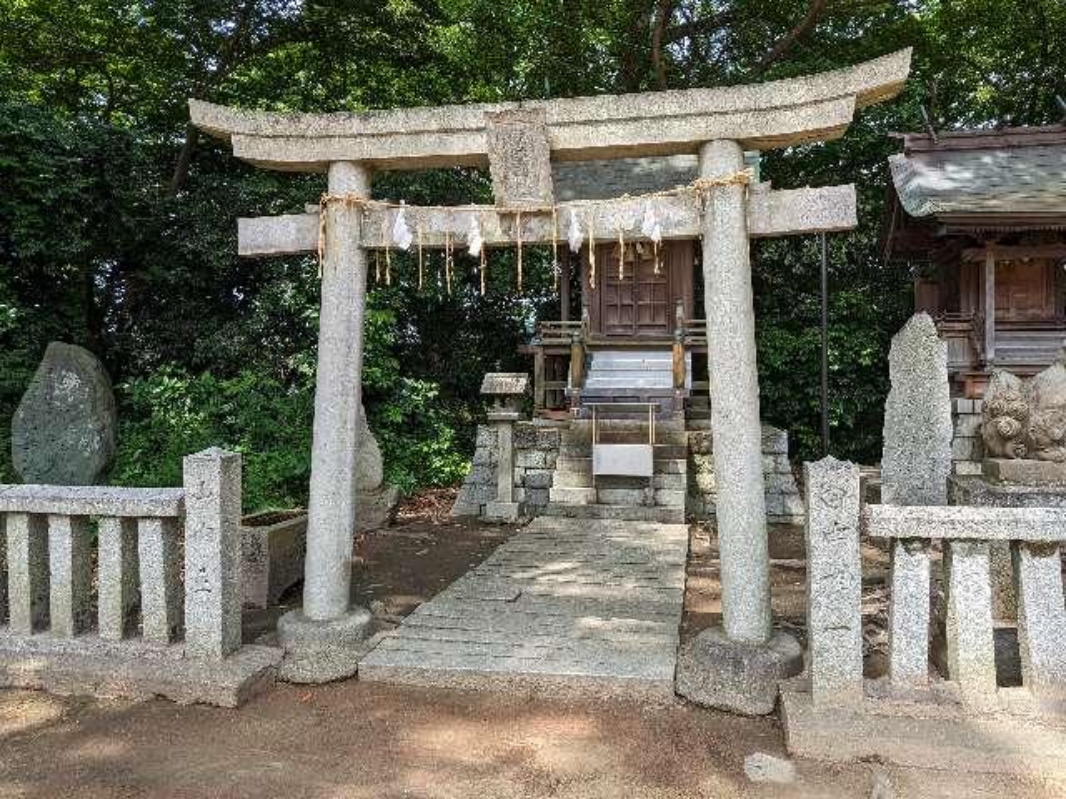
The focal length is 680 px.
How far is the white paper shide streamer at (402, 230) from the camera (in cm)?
446.5
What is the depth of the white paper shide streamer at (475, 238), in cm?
440.6
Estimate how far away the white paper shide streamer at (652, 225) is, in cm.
418.8
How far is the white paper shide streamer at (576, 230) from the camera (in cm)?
428.5
